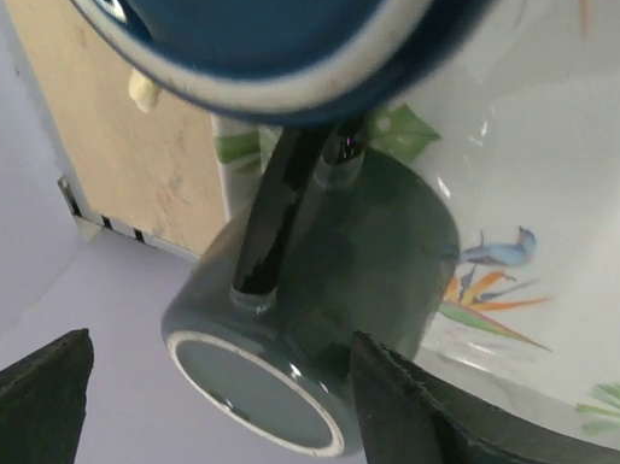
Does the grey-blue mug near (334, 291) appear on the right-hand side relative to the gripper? yes
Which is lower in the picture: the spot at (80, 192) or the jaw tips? the jaw tips
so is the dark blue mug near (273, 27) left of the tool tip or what no
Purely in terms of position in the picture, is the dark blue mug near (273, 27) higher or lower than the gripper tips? higher
